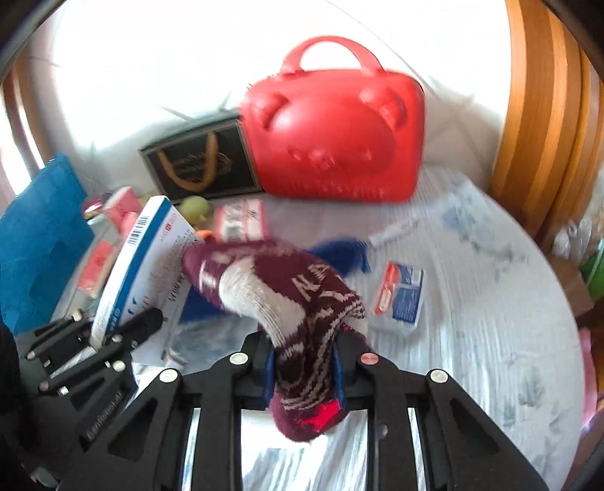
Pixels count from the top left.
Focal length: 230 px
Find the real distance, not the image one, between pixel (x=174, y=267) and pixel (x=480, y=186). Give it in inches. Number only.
29.3
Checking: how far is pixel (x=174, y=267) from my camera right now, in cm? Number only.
16.1
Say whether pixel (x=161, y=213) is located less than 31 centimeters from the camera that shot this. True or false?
true
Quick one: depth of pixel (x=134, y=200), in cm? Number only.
43.8
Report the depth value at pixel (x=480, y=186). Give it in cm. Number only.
50.8
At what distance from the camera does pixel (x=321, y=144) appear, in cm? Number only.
31.2
